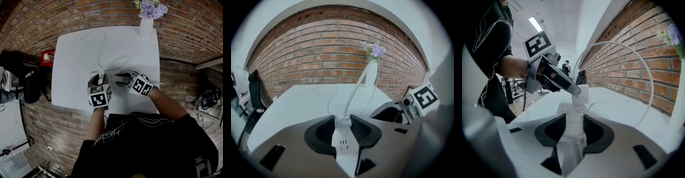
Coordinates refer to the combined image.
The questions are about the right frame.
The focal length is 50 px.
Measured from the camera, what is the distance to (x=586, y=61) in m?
1.339

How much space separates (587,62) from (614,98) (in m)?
1.269

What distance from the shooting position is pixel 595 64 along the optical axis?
0.795 metres

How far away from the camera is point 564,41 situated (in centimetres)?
239.4

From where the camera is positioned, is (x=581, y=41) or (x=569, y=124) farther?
(x=581, y=41)

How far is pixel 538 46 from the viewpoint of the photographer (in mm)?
79

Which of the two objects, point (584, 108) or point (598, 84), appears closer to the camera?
point (584, 108)

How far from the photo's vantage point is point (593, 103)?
0.779 feet

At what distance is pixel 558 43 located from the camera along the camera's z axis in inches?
94.68

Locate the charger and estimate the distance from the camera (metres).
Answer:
[581,95], 0.152 metres

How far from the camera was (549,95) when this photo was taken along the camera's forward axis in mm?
385

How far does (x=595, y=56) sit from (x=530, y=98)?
10.868 feet

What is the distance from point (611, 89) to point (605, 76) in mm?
183

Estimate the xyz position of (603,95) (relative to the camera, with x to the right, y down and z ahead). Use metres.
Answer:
(0.216, 0.046, 0.347)

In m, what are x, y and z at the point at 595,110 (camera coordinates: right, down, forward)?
(0.084, 0.084, 0.188)

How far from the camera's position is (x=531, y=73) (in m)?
0.096

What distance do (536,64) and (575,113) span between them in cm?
14.3

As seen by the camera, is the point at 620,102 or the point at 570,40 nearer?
the point at 620,102
